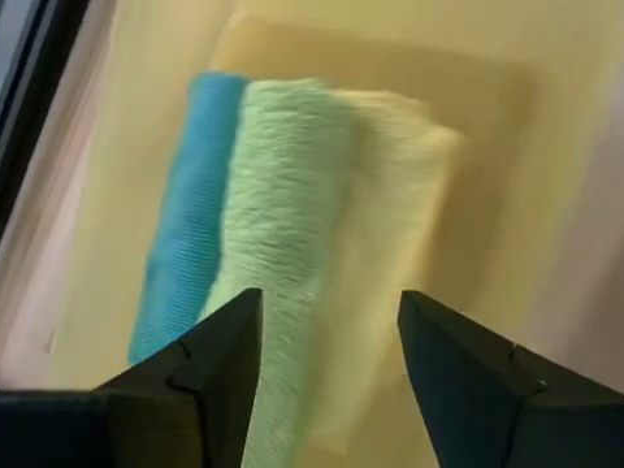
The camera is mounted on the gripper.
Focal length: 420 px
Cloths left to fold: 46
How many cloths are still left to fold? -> There are 46 cloths left to fold.
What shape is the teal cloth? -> A long, narrow strip
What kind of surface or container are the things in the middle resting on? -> They are resting on a plain yellowish-tan surface.
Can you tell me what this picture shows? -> Two black gripper fingers reach toward folded cloths in teal, light green and pale yellow, lying side by side on a yellowish-tan surface.
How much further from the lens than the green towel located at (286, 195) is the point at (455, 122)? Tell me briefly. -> Roughly 3.1 cm farther from the camera.
